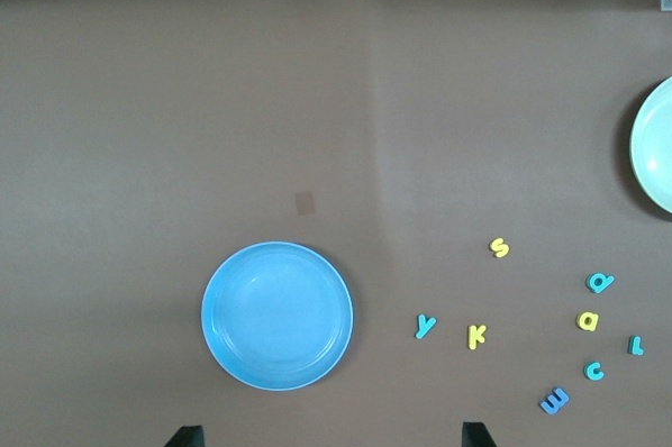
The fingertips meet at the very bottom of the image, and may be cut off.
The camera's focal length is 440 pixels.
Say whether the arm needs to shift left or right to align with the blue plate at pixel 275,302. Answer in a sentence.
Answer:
To bring the tool in line with the blue plate at pixel 275,302, nudge it left.
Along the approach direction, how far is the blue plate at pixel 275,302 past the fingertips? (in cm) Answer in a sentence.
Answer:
The fingertips would draw level with the blue plate at pixel 275,302 after a forward move of 42.1 centimetres.
